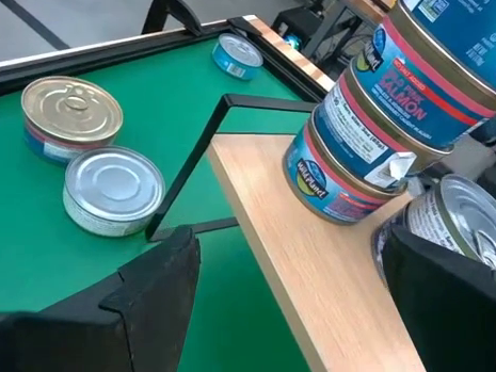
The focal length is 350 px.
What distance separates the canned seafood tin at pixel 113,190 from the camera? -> 312 millimetres.
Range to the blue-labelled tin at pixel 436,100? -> 174 millimetres.
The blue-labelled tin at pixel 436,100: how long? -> 74 millimetres.
